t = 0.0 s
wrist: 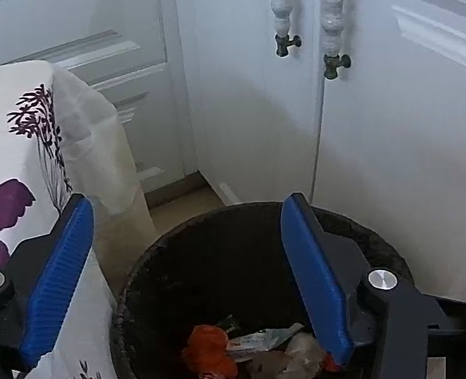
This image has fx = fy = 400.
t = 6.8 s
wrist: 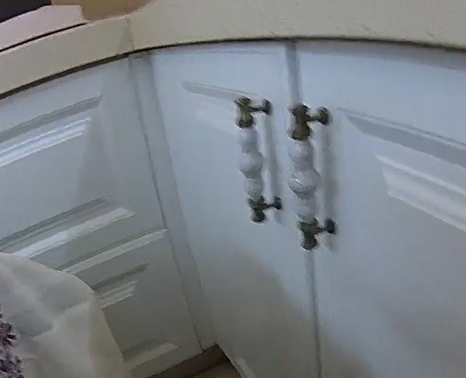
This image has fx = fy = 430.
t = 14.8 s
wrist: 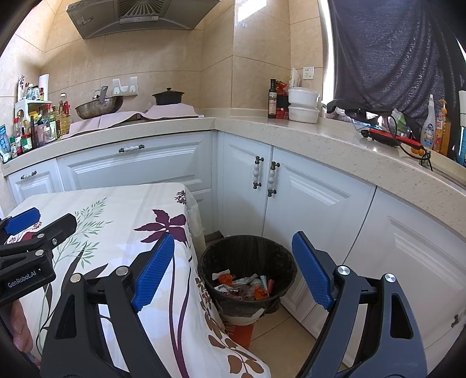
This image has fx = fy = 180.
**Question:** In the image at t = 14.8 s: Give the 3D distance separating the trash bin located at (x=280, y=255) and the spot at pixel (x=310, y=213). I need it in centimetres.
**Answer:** Approx. 17.7 cm.

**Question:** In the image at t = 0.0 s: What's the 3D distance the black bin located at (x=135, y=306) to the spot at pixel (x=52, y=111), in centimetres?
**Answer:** Approx. 19.5 cm.

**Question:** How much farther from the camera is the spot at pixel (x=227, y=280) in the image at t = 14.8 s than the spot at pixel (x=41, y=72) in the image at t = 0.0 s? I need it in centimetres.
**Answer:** 18.9 cm.

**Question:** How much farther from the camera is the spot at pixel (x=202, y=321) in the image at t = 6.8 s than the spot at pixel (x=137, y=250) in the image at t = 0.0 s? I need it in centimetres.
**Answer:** 32.5 cm.

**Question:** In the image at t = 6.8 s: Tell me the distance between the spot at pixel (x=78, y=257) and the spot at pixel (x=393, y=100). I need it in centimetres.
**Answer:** Approx. 61.5 cm.

